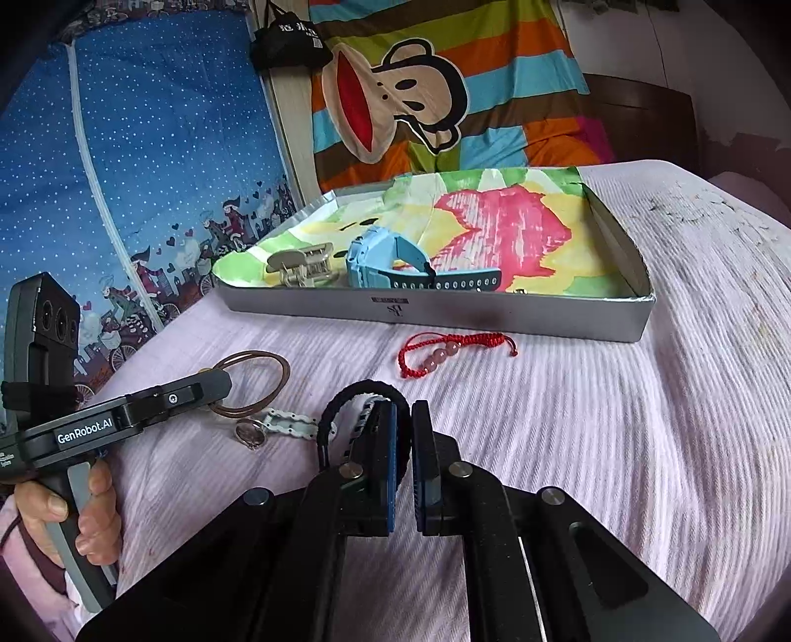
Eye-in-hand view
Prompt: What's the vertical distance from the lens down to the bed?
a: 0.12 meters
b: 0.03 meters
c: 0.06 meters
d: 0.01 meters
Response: a

